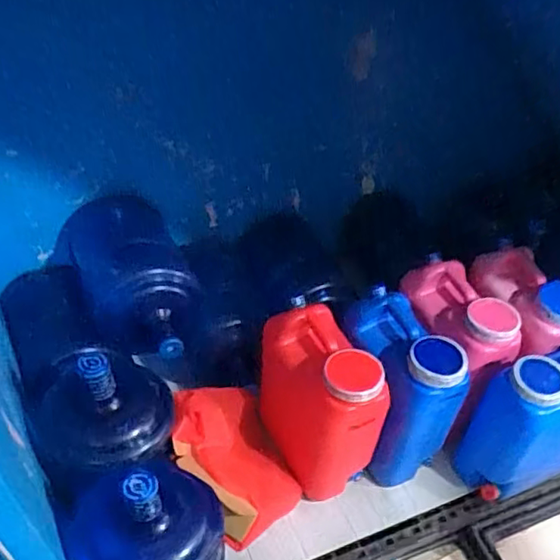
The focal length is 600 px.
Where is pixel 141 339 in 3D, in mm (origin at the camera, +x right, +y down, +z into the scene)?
(-313, 144, 1404)

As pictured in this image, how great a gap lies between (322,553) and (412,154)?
96.0 cm

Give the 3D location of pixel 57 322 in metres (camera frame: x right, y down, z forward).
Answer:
(-0.529, 0.113, 1.488)

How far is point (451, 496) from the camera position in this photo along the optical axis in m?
1.34

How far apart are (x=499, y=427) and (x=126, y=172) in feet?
3.43

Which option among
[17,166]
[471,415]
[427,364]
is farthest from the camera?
[17,166]

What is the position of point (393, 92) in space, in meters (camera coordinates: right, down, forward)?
(0.241, -0.376, 1.350)

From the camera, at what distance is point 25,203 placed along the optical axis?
59.88 inches

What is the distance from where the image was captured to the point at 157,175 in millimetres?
1532

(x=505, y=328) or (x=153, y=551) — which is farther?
(x=505, y=328)

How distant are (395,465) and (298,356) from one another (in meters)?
0.38

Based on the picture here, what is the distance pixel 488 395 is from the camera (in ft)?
4.21

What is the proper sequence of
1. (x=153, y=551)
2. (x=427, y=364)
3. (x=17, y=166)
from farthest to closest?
(x=17, y=166), (x=427, y=364), (x=153, y=551)

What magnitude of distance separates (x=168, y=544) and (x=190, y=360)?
60.3 cm

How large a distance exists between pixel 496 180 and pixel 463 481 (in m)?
0.74

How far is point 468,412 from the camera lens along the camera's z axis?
1318 mm

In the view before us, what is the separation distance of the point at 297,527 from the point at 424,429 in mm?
366

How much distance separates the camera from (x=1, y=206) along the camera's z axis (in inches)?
59.49

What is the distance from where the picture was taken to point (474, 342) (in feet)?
4.07

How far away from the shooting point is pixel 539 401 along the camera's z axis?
1.12m

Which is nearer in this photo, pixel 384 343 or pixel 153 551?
pixel 153 551

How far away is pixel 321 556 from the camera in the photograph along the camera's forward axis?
49.49 inches
